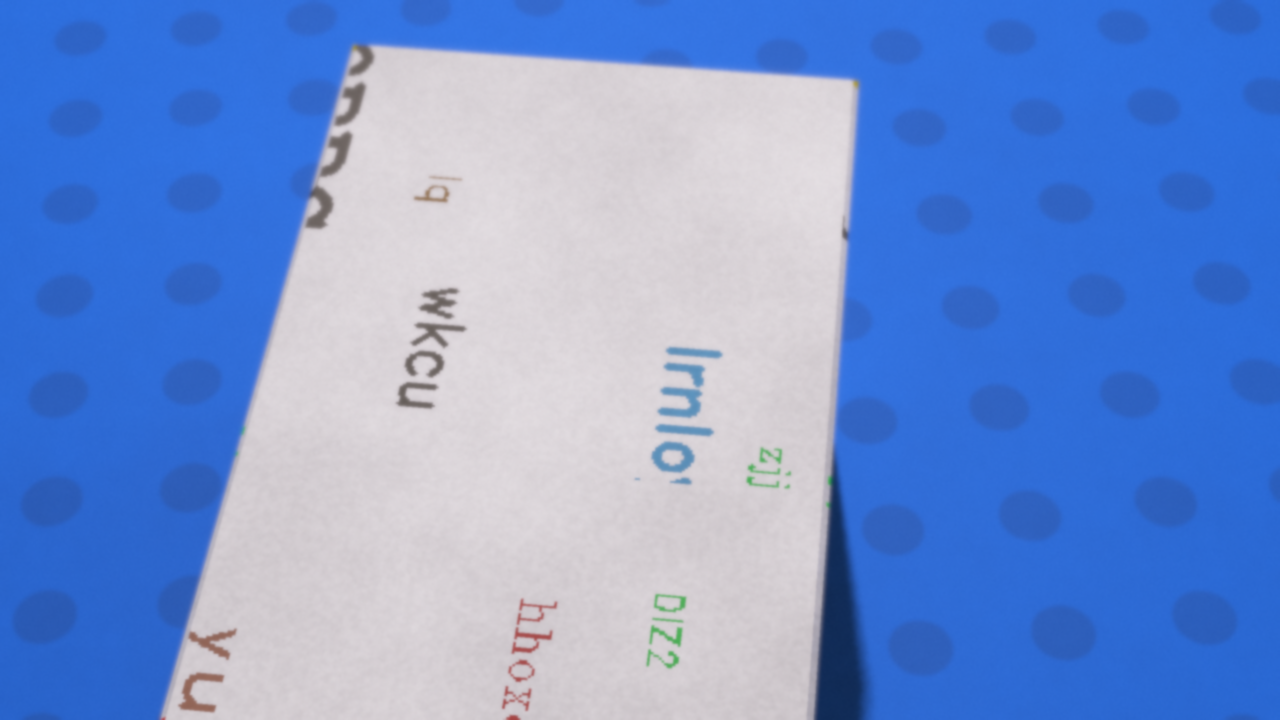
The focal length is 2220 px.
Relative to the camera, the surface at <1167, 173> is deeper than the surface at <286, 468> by one hundred twenty-seven millimetres.
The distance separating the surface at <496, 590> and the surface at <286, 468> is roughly thirty millimetres.
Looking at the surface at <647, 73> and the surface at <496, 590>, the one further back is the surface at <647, 73>.
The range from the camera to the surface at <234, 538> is two hundred forty-eight millimetres.
